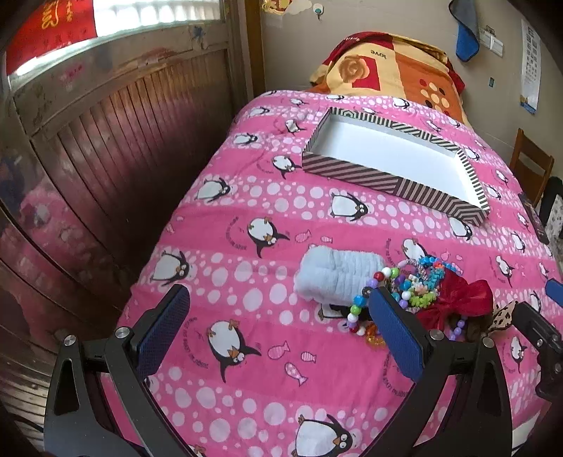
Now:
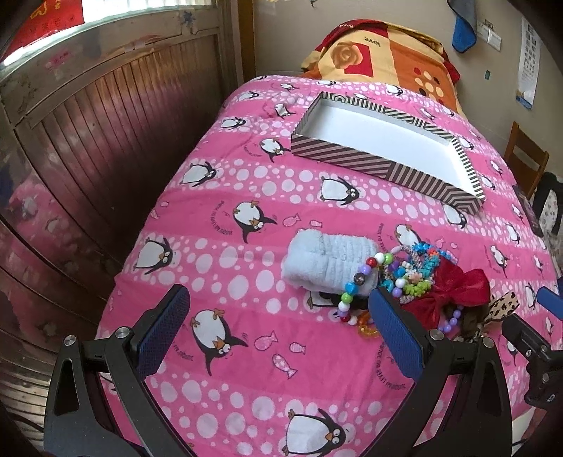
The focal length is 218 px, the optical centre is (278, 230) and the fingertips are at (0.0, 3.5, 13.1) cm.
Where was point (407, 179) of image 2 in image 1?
[414, 194]
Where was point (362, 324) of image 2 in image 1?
[370, 335]
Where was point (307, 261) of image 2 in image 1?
[318, 276]
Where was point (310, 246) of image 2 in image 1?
[322, 262]
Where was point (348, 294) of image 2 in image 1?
[356, 306]
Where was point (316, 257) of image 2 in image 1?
[327, 272]
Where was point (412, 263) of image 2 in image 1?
[418, 276]
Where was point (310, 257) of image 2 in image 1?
[321, 272]
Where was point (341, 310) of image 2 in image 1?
[350, 321]
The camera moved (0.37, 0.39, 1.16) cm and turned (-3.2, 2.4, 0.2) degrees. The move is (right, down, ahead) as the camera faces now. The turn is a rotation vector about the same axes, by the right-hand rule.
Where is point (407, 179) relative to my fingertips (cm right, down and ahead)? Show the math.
Same point in image 1: (414, 194)
Lens distortion: too large to triangulate
Estimated depth ≈ 26.5 cm
Right of the camera ≈ 18.4 cm
Down from the camera ≈ -7.2 cm
Offset = (right, down, depth) - fingertips = (18.4, -7.2, 26.5) - (0.0, 3.5, 13.1) = (18.4, -10.7, 13.4) cm
Is that point where the fingertips would close? no
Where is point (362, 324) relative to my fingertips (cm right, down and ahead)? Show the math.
Same point in image 1: (370, 335)
Lens distortion: too large to triangulate
Estimated depth ≈ 16.6 cm
Right of the camera ≈ 7.3 cm
Down from the camera ≈ 8.2 cm
Offset = (right, down, depth) - fingertips = (7.3, 8.2, 16.6) - (0.0, 3.5, 13.1) = (7.3, 4.7, 3.5) cm
Is that point where the fingertips would close? no
